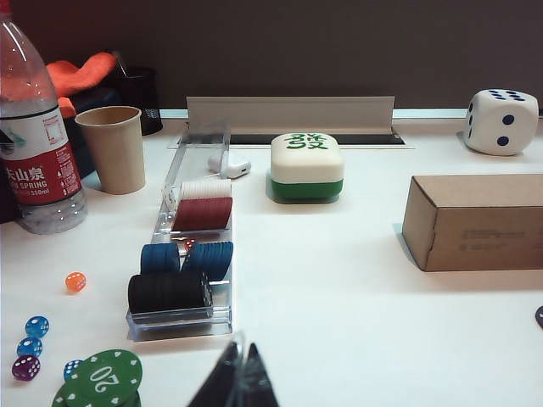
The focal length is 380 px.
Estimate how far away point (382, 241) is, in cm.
39.3
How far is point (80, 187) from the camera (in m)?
0.42
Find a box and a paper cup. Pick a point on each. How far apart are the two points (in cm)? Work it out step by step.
Box: at (467, 222), depth ≈ 32.8 cm
Paper cup: at (112, 127), depth ≈ 43.5 cm
Gap across the image ≈ 36.1 cm
Depth gap = 43.5 - 32.8 = 10.7 cm
Total distance = sqrt(gap across the image^2 + depth gap^2) = sqrt(36.1^2 + 10.7^2) = 37.7 cm
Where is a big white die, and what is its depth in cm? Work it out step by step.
Pixel: (502, 114)
Edges: (496, 154), (506, 89)
Apparent size = sqrt((506 - 496)^2 + (154 - 89)^2) = 66 px
True size ≈ 9.9 cm
Depth = focal length * true size / apparent size = 380 * 9.9 / 66 = 57.0 cm
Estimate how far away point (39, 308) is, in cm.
31.6
